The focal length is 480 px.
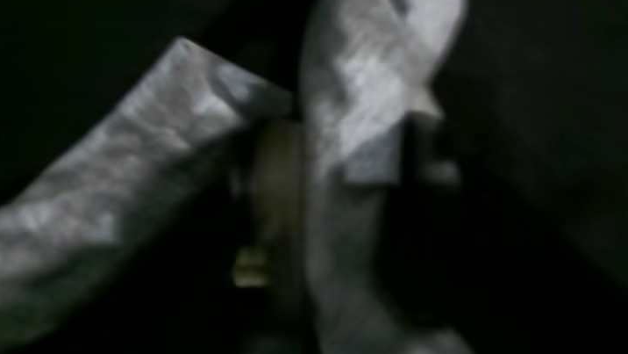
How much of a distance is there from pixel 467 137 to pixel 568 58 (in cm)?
3.8

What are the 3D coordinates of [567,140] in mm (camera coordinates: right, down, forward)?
(71, -10, 130)

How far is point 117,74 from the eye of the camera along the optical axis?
106mm

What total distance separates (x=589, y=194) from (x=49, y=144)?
0.138 m

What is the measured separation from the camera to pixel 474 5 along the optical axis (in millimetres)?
122

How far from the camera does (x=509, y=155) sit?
128mm

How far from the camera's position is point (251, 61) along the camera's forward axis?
4.47 inches

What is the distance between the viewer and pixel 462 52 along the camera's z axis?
0.123 metres

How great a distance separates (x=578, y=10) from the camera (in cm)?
12.7

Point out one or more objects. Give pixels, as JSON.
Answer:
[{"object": "t-shirt", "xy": [356, 68]}]

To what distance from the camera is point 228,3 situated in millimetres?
111

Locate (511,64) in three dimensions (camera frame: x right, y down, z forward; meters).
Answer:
(0.054, -0.030, 0.125)

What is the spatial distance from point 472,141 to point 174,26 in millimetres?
79

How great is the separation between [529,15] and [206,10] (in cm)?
8.4

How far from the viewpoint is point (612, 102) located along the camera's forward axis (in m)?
0.131
